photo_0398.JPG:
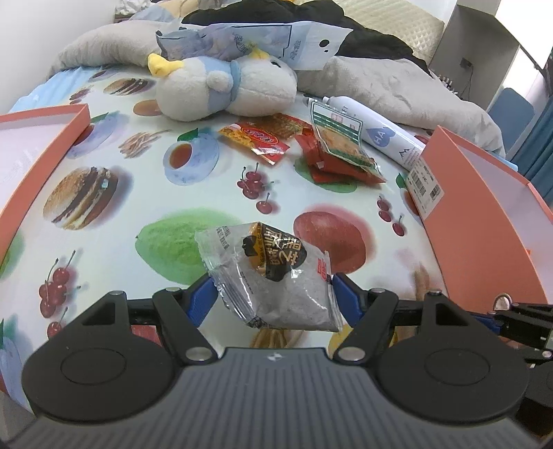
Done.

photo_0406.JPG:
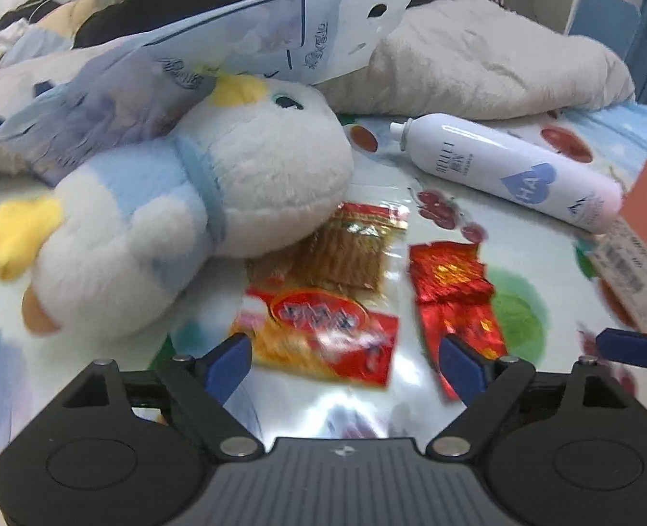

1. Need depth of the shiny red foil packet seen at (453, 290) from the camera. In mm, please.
213 mm.
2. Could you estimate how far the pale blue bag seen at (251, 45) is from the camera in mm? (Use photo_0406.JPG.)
178 mm.
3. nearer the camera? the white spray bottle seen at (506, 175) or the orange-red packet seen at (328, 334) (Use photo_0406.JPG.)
The orange-red packet.
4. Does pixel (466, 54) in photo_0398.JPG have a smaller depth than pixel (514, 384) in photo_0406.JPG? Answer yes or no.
No.
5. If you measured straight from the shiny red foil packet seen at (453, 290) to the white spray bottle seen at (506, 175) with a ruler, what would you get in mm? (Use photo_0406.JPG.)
135 mm.
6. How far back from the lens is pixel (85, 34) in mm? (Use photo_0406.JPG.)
428 mm.
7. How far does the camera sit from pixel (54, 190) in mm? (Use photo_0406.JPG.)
148 mm.
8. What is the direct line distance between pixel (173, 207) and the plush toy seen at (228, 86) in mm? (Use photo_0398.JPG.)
190 mm.
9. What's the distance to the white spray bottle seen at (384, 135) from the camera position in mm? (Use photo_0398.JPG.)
407 mm.
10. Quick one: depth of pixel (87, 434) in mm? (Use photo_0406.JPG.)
57 mm.
